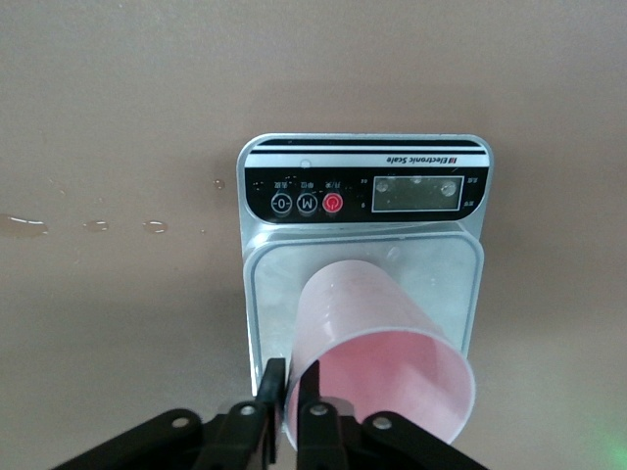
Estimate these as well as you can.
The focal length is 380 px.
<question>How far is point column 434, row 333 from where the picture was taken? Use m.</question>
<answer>Point column 434, row 333 sits about 0.156 metres away.</answer>
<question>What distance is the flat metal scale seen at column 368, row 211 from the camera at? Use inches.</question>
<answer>I'd estimate 8.5 inches.</answer>
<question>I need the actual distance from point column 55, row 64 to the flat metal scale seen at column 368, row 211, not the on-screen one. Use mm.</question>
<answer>My estimate is 181 millimetres.</answer>
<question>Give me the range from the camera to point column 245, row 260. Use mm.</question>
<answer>Close to 224 millimetres.</answer>
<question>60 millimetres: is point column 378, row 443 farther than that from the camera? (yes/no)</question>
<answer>yes</answer>
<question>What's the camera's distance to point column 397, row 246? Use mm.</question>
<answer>I'd say 224 millimetres.</answer>
